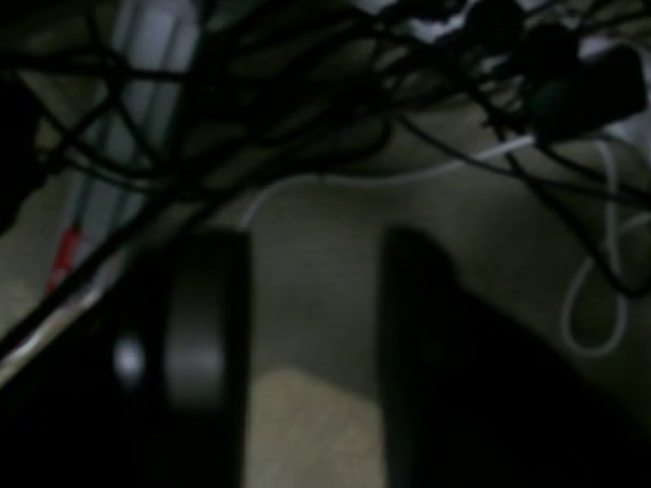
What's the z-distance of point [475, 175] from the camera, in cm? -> Looks like 44.3 centimeters.
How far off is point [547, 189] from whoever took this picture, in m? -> Close to 0.442 meters.
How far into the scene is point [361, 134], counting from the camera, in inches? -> Close to 17.6 inches.
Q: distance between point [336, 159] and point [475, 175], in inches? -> I'd say 3.3 inches.
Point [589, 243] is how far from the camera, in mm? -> It's about 452 millimeters away.
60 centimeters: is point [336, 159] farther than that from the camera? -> no
